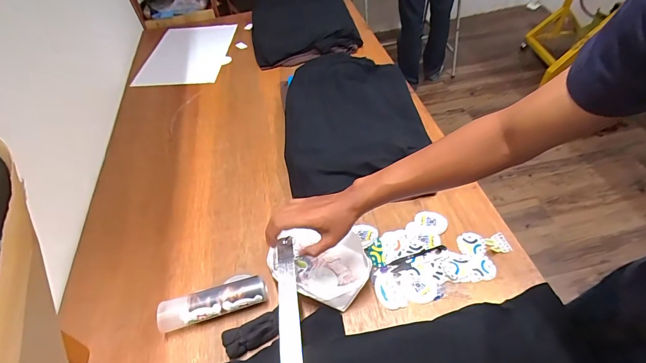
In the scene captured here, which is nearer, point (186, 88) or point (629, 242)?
point (186, 88)

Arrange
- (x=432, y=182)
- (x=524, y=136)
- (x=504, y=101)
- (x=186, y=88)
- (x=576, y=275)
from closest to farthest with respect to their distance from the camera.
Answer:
(x=524, y=136) → (x=432, y=182) → (x=186, y=88) → (x=576, y=275) → (x=504, y=101)

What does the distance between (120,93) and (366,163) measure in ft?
2.802

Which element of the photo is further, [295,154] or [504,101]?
[504,101]

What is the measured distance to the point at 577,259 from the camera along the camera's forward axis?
4.828 feet

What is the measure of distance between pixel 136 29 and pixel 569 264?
202.0cm

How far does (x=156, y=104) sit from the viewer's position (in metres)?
1.060

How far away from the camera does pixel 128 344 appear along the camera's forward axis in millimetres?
613

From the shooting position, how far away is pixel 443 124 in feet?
6.901

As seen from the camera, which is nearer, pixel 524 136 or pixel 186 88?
pixel 524 136

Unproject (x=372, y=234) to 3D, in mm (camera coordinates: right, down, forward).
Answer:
(101, 108, 698)

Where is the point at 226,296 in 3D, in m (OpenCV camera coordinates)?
(-0.172, 0.204, 0.610)

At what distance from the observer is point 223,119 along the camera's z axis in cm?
97.8

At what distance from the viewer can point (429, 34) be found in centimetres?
228.3

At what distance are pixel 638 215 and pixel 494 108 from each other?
970 millimetres

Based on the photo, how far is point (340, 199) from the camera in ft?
1.820

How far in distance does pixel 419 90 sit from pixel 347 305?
2034 millimetres

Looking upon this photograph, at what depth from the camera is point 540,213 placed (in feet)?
5.347

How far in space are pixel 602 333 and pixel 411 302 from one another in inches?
10.81

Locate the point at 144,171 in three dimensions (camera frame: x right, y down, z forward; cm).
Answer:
(-47.3, -2.7, 91.0)

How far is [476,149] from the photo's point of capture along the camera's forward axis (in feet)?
1.491

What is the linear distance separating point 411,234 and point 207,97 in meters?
0.735

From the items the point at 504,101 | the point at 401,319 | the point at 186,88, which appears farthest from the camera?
the point at 504,101
